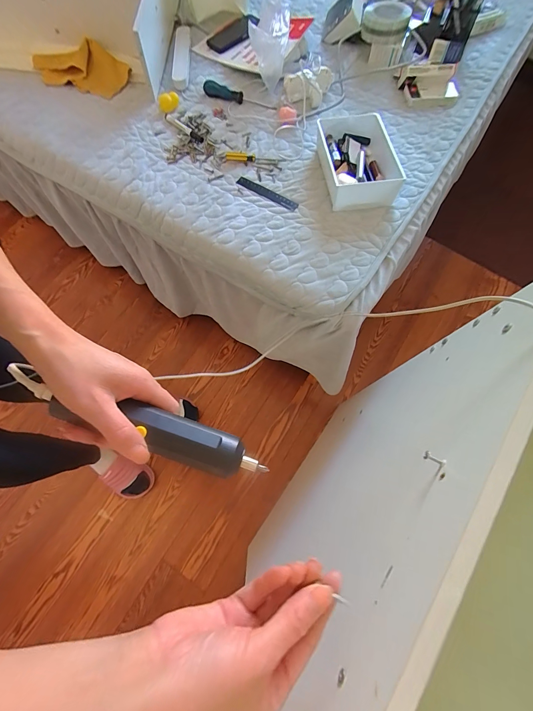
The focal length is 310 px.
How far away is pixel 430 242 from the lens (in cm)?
119.3

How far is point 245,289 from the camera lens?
2.168 ft

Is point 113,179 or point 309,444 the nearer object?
point 113,179

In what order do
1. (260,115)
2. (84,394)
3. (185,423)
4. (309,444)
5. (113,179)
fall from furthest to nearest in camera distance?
(309,444)
(260,115)
(113,179)
(185,423)
(84,394)

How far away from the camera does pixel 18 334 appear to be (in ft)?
0.742

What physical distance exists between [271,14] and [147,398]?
1012mm

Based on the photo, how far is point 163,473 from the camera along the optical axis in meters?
0.911

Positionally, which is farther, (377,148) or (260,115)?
(260,115)

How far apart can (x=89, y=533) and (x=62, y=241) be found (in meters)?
0.943

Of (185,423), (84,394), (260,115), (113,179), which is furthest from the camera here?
(260,115)

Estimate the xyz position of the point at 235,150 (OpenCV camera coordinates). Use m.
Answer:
(-0.075, -0.500, 0.751)

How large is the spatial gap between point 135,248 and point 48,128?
0.336 m

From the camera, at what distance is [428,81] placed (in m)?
0.781

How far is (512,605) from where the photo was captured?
0.225 metres

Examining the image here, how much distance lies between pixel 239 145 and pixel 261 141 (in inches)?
2.13

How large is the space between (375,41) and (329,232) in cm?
63.6

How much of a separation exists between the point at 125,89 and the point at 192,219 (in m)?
0.460

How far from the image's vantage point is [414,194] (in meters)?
0.684

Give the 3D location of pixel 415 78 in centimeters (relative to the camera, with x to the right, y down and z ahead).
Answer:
(37.9, -70.3, 78.1)

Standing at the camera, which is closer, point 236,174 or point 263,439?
point 236,174

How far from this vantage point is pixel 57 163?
2.388 feet

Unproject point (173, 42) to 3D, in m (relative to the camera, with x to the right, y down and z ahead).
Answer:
(-0.258, -0.869, 0.855)

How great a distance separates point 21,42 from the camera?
79.6 centimetres
